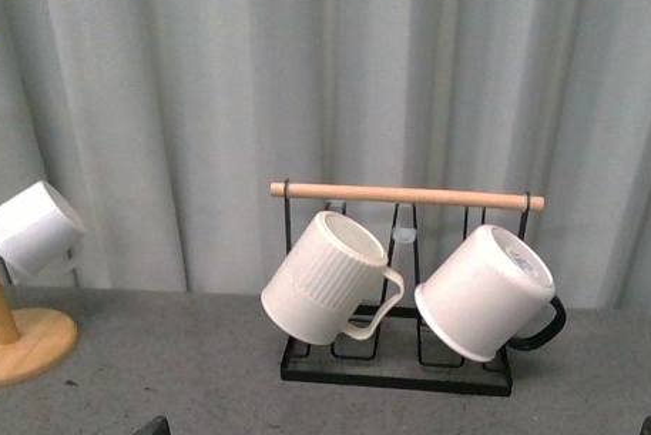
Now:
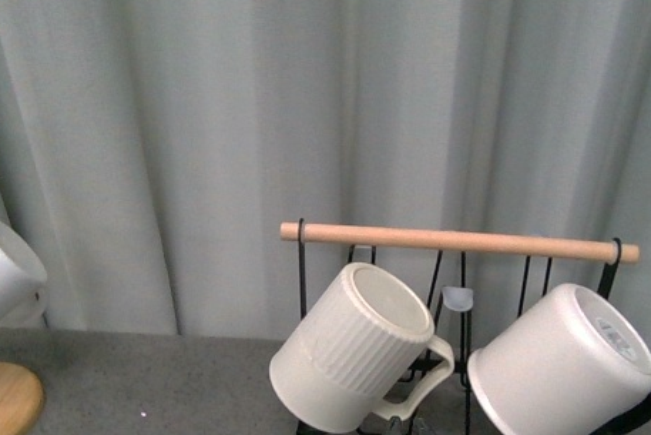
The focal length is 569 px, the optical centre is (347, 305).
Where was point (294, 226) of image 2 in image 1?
[281, 185]
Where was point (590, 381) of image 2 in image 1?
[502, 292]
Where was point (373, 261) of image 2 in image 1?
[344, 213]
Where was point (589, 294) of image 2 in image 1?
[504, 232]
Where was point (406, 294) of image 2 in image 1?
[366, 235]
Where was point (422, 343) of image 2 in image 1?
[376, 267]
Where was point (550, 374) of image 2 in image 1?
[471, 288]
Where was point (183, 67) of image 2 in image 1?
[195, 67]
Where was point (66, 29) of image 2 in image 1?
[107, 36]
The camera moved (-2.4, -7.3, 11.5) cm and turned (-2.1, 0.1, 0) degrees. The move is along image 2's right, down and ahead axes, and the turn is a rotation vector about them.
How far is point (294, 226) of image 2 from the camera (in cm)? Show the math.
In image 1: (281, 185)
Lens distortion: small
With the camera's turn undone = (281, 185) rotated by (2.1, -0.1, 0) degrees = (279, 163)
Shift in y = 163 - 226 = -63 px
Pixels from centre = 163 - 305 = -142 px
Depth = (focal length * move down - pixels from centre * move ahead) / shift = (569 * (-7.3) - (-142) * 11.5) / (-63) = (-4153.7 - (-1633)) / (-63) = -2520.7 / (-63) = 40.0 cm
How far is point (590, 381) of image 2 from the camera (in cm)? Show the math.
In image 1: (502, 292)
Lens distortion: small
With the camera's turn undone = (502, 292) rotated by (2.1, -0.1, 0) degrees = (501, 271)
Shift in y = 271 - 381 = -110 px
Pixels from centre = 271 - 305 = -34 px
Depth = (focal length * move down - pixels from centre * move ahead) / shift = (569 * (-7.3) - (-34) * 11.5) / (-110) = (-4153.7 - (-391)) / (-110) = -3762.7 / (-110) = 34.2 cm
